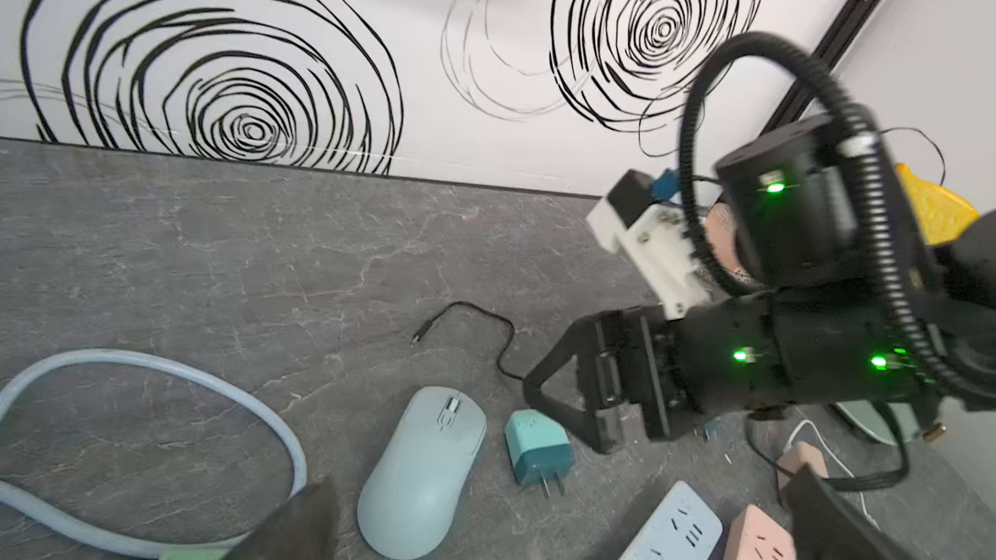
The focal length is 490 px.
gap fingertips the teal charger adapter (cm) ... 28
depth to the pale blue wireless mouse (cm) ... 30
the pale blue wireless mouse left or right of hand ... left
